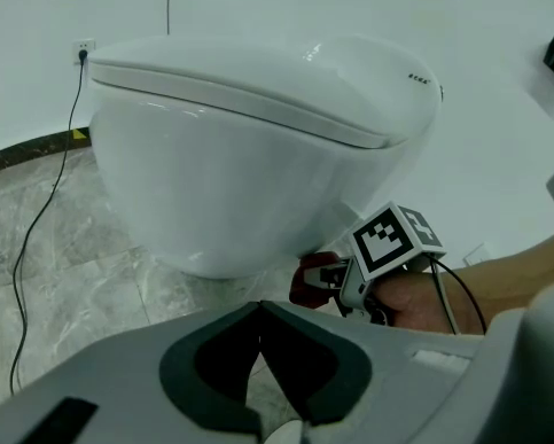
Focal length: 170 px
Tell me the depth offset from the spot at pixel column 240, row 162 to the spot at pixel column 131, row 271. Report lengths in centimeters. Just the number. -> 22
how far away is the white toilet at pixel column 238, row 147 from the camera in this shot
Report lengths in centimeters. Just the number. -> 11
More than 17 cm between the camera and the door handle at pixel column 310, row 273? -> Not visible.
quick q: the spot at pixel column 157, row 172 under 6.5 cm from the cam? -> Nope.
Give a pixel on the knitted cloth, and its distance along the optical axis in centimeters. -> Not in frame.
